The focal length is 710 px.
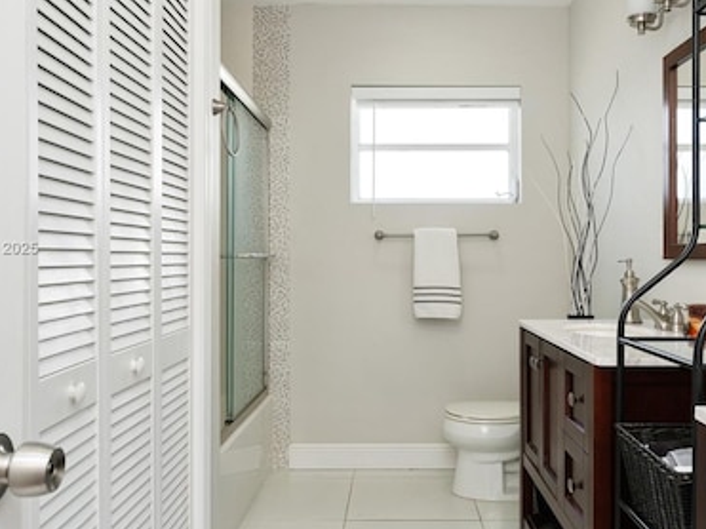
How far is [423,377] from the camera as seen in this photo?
3700mm

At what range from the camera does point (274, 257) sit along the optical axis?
3.71 metres

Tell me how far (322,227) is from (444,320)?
795mm

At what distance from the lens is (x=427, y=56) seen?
3.65 metres

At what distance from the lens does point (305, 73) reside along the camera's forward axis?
3676mm

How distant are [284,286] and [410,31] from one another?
4.83 ft

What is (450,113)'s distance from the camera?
12.2ft

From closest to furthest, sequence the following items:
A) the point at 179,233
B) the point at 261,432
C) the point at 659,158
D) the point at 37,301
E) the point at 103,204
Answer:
the point at 37,301
the point at 103,204
the point at 179,233
the point at 659,158
the point at 261,432

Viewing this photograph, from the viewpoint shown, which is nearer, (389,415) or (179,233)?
(179,233)

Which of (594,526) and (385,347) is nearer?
(594,526)

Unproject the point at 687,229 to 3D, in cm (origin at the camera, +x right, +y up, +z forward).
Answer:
(106, 11, 217)

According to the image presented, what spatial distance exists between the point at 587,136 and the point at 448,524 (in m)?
1.86

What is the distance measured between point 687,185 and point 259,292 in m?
2.05

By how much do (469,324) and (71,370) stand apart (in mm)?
2653

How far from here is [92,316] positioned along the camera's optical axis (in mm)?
1355

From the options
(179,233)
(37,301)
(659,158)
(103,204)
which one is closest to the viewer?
(37,301)

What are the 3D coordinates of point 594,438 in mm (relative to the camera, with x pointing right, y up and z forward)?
(557, -401, 1610)

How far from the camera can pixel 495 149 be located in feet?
12.1

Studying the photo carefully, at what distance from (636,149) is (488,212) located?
1.08 metres

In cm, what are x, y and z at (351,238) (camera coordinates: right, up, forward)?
(-1, 13, 370)

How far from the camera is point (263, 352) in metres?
3.62

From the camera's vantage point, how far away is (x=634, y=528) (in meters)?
1.61

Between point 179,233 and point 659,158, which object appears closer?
point 179,233
